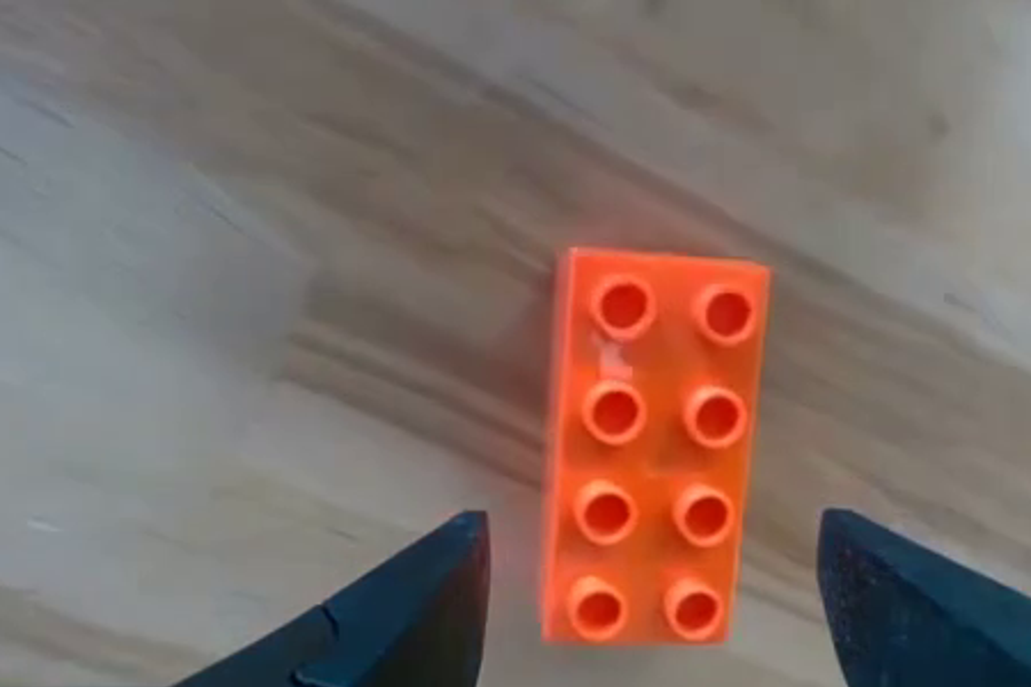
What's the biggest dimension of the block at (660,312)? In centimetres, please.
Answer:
Best guess, 6.3 cm.
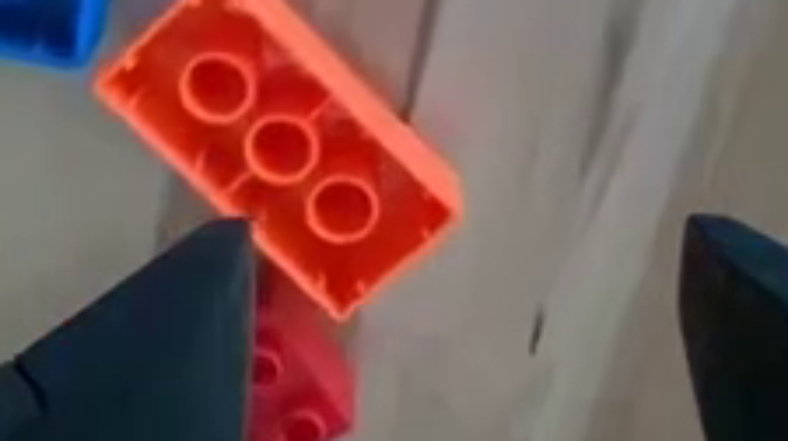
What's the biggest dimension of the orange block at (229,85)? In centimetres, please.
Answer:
Best guess, 6.4 cm.
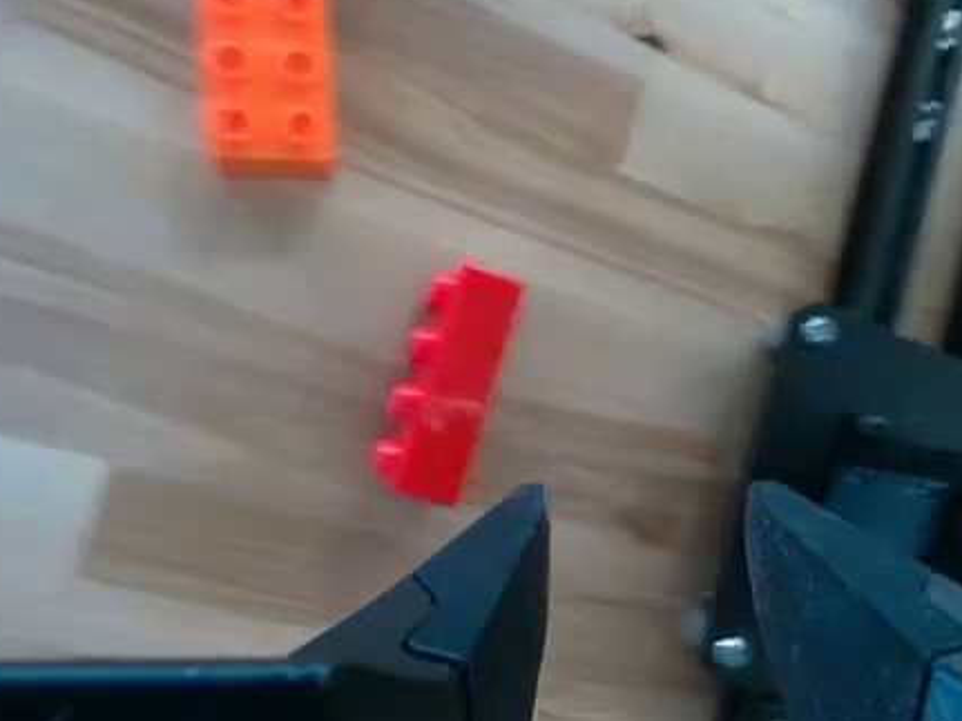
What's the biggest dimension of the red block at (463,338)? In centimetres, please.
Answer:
Best guess, 6.3 cm.
